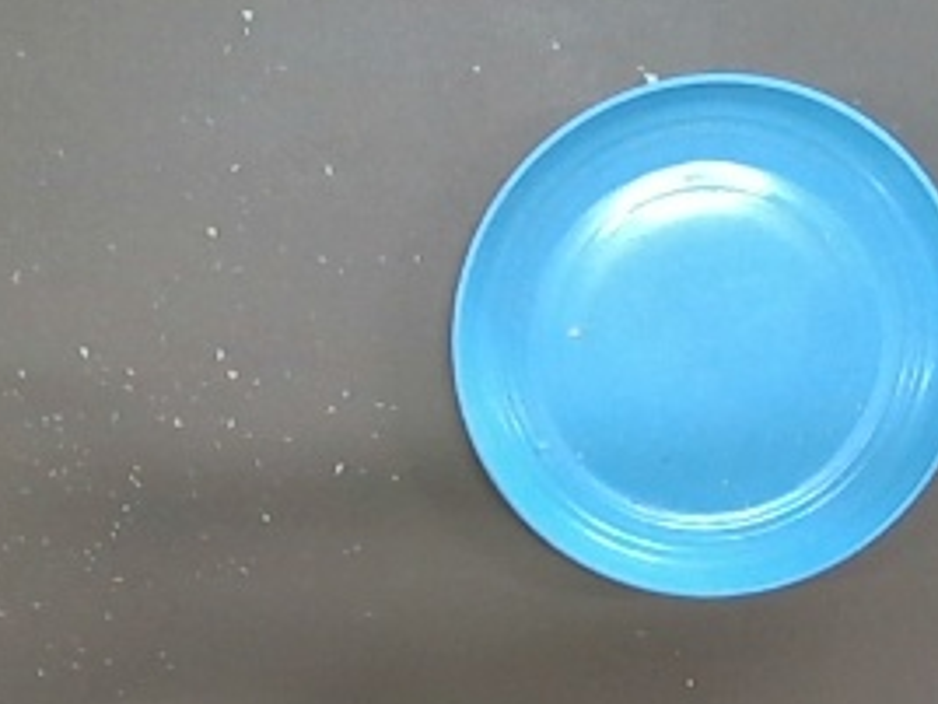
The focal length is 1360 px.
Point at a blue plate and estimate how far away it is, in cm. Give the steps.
Pixel: (712, 320)
Endpoints: (529, 522), (900, 151)
Apparent size = √((900 − 529)² + (522 − 151)²) = 525 px
True size ≈ 19.6 cm
Distance = focal length × true size / apparent size = 1360 × 19.6 / 525 = 50.8 cm
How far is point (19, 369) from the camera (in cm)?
54.1
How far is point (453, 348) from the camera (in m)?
0.540
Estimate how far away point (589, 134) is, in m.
0.505
